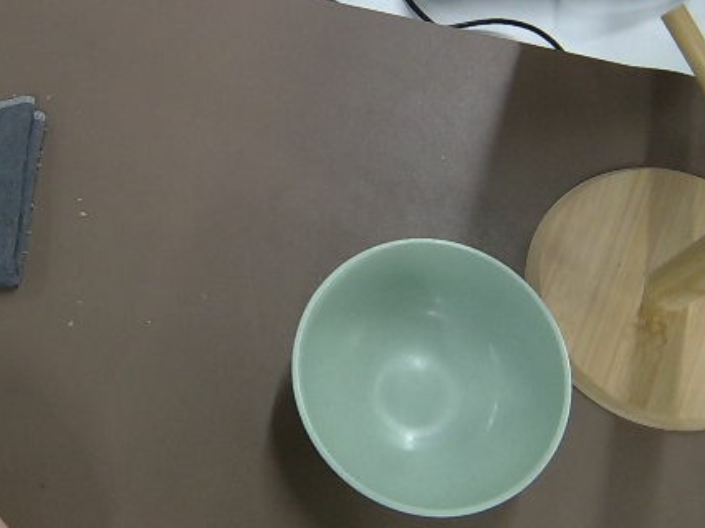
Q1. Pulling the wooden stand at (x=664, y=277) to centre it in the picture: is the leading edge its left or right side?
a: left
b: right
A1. a

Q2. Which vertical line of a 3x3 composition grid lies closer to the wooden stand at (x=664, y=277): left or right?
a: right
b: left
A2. a

